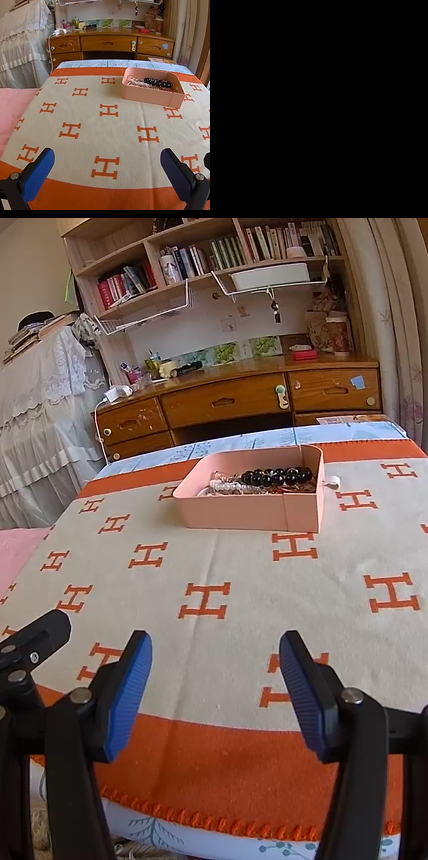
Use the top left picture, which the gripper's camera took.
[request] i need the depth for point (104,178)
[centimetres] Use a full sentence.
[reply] Relative to the camera, point (104,178) sits at a depth of 19.4cm.
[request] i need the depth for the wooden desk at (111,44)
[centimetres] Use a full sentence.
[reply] Relative to the camera, the wooden desk at (111,44) sits at a depth of 102.0cm.
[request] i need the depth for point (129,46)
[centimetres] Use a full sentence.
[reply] Relative to the camera, point (129,46) sits at a depth of 100.7cm.
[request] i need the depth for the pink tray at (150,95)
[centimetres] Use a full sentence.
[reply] Relative to the camera, the pink tray at (150,95) sits at a depth of 32.4cm.
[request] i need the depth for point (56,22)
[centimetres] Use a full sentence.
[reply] Relative to the camera, point (56,22) sits at a depth of 113.0cm.
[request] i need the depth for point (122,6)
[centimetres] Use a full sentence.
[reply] Relative to the camera, point (122,6) sits at a depth of 116.7cm.
